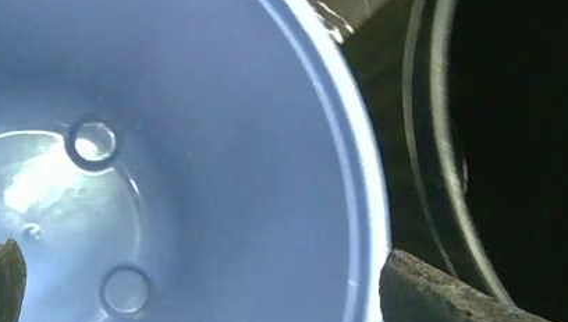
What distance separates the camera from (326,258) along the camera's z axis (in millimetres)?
208

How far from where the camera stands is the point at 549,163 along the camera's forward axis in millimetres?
453

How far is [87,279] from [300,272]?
9.85 inches

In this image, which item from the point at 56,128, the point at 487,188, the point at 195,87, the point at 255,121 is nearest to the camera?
the point at 255,121

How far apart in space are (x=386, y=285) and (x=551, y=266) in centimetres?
31.9

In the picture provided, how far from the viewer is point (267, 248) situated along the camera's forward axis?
0.247 m

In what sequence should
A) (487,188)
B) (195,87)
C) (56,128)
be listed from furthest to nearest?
(487,188) → (56,128) → (195,87)

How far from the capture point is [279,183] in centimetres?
23.3

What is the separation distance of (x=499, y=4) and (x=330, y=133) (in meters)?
0.231

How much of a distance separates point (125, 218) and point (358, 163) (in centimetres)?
27.5

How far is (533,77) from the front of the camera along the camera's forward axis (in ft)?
1.449

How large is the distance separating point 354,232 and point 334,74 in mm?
51

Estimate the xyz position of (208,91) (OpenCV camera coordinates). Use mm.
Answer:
(-34, -30, 262)

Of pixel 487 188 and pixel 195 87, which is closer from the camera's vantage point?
pixel 195 87

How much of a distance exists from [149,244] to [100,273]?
0.135 feet

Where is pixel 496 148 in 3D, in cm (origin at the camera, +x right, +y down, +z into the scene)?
(16.3, -0.9, 49.3)

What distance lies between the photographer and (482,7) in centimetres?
38.8

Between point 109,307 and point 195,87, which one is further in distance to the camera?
point 109,307

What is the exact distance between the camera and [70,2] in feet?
0.810

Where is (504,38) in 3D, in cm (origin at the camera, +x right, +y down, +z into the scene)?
(14.3, -8.0, 41.9)

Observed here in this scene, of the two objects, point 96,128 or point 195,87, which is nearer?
point 195,87

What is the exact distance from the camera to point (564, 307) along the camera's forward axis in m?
0.394

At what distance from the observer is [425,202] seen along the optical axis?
0.218m
